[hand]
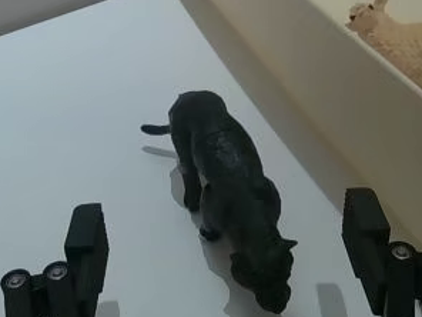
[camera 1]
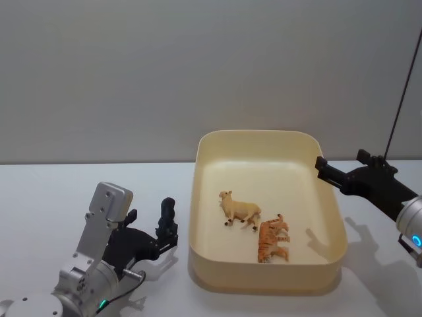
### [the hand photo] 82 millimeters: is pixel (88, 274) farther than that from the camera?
yes

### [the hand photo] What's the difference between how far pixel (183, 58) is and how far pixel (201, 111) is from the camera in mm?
Estimated 108 millimeters.

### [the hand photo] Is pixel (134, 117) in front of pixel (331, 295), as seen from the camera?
no

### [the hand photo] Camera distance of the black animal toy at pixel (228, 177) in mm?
The depth is 189 millimeters.

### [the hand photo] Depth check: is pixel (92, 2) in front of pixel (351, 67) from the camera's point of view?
no

